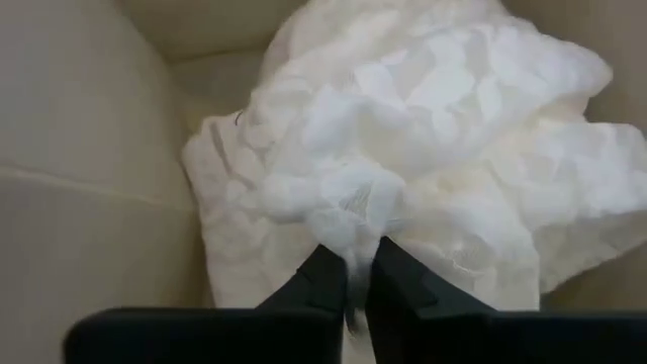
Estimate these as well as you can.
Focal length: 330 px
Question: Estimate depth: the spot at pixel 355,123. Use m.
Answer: 0.103 m

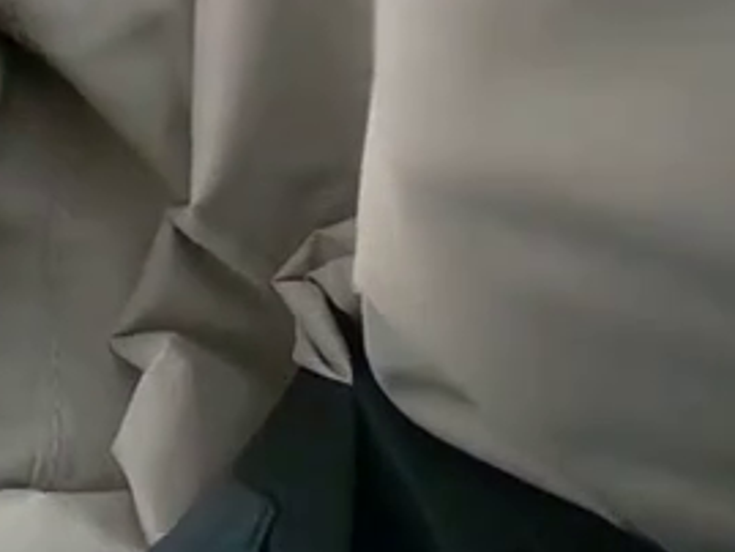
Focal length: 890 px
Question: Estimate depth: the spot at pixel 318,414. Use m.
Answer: 0.087 m

